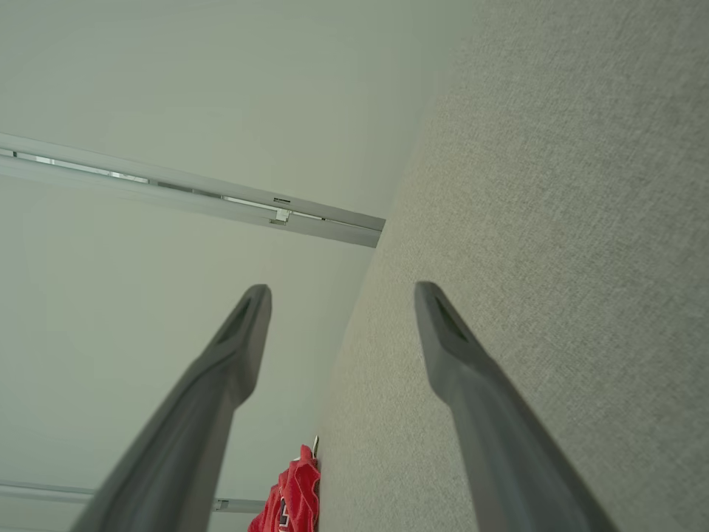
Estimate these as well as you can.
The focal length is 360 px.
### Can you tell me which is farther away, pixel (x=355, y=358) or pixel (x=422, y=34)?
Pixel (x=422, y=34)

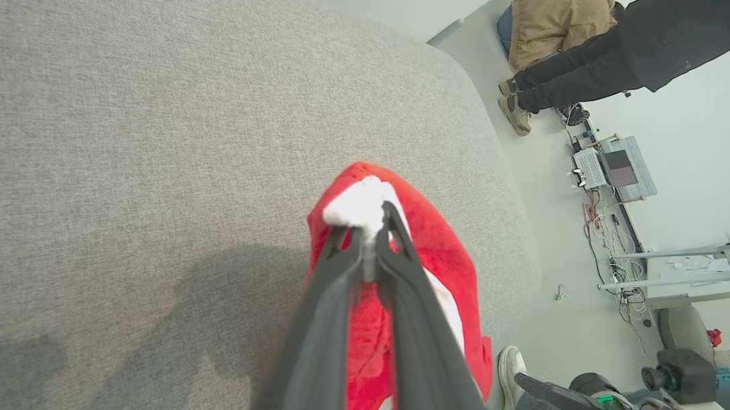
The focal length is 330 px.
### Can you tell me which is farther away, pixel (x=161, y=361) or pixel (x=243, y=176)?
Pixel (x=243, y=176)

